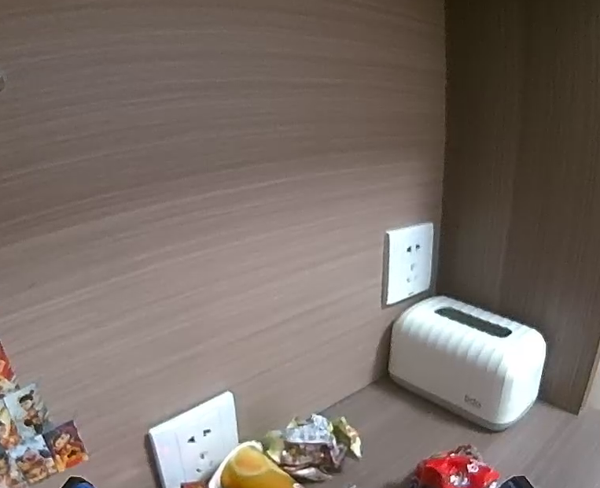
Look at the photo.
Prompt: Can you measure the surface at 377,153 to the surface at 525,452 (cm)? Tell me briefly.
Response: The distance of the surface at 377,153 from the surface at 525,452 is about 34.4 centimetres.

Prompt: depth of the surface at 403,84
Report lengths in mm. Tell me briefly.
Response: In this image, the depth of the surface at 403,84 is roughly 491 millimetres.

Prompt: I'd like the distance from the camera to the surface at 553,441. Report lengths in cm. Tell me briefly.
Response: The distance from the camera to the surface at 553,441 is 44.2 centimetres.

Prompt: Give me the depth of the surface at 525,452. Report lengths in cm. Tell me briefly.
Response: Looking through the camera, the surface at 525,452 is about 43.0 centimetres away.

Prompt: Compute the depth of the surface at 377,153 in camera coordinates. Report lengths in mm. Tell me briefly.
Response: The z-distance from the camera to the surface at 377,153 is 486 millimetres.

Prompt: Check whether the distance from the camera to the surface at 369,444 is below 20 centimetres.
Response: no

